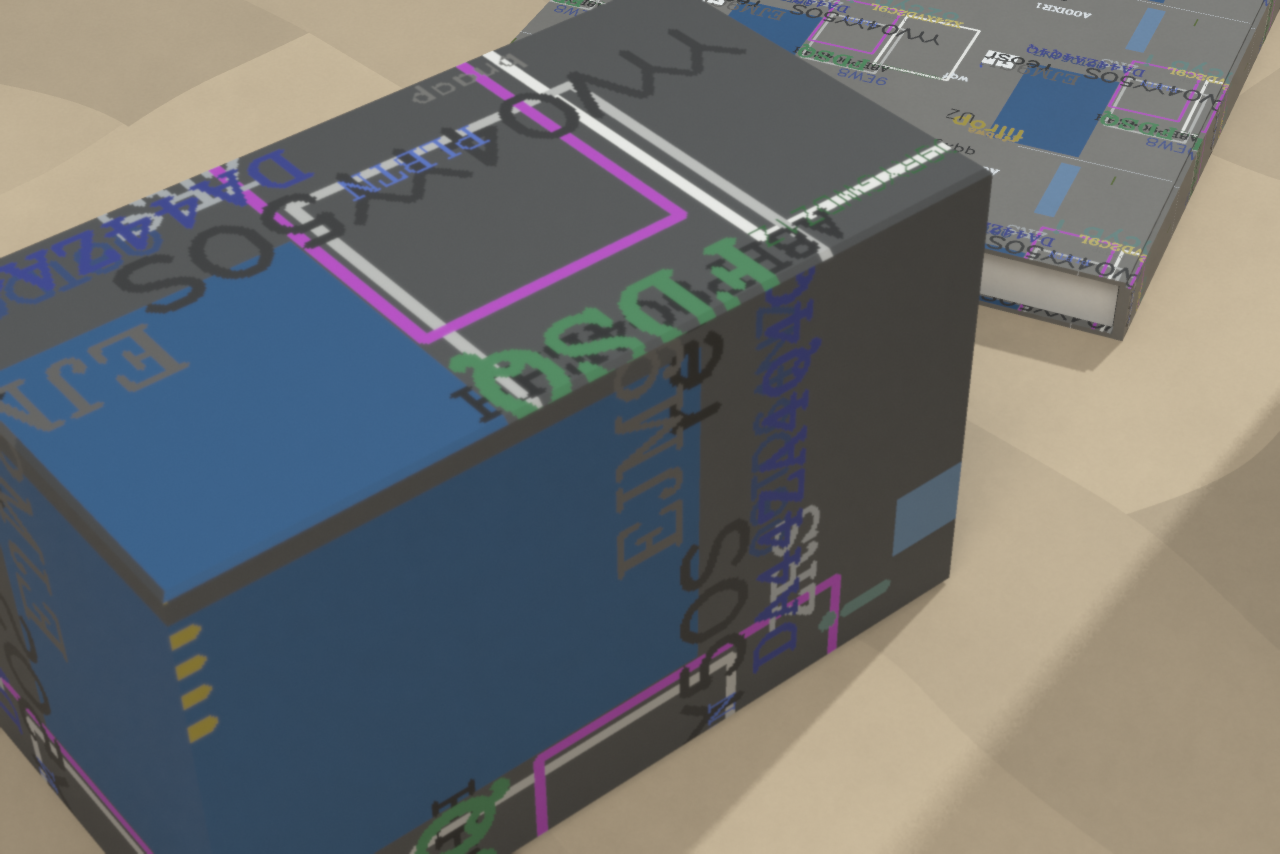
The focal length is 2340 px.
- Does the spot at pixel 1114,24 fall at a range of less than 30 centimeters from the camera? Yes or no?
- no
- Does the spot at pixel 339,263 fall at a range of less than 70 centimeters from the camera? Yes or no?
- yes
- Does the spot at pixel 273,11 fall at a range of less than 38 centimeters from the camera? Yes or no?
- no
